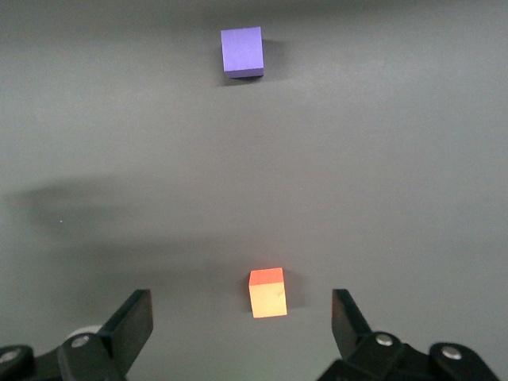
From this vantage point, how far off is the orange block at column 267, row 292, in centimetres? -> Depth: 54 centimetres.
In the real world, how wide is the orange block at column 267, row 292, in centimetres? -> Approximately 6 centimetres.
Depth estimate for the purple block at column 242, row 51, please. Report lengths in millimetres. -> About 471 millimetres from the camera.
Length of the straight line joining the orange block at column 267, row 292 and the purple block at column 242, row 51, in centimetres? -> Estimated: 40 centimetres.
